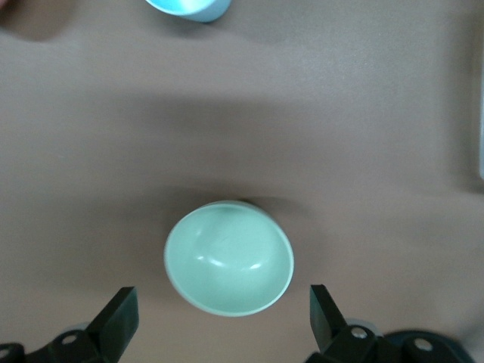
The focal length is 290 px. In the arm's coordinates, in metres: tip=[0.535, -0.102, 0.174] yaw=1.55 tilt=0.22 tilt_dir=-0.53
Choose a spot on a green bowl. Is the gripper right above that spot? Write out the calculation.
Green bowl: at (229, 257)
Spot straight below the gripper: (249, 187)
Offset right in the picture ≈ -0.025 m
Offset up in the picture ≈ -0.088 m
Picture right, in the arm's axes = (cos(yaw), sin(yaw)) = (cos(1.55), sin(1.55)) = (0.021, 1.000)
Picture up, in the arm's axes = (-sin(yaw), cos(yaw)) = (-1.000, 0.021)
Move = offset right × picture right + offset up × picture up = -0.025 × (0.021, 1.000) + (-0.088) × (-1.000, 0.021) = (0.087, -0.027) m
New position = tip + move = (0.535, -0.102) + (0.087, -0.027) = (0.622, -0.129) m
Distance to move = √(0.087² + (-0.027)²) = 0.091 m
Lined up (within 0.02 m)? 0.091 ≥ 0.02, so no
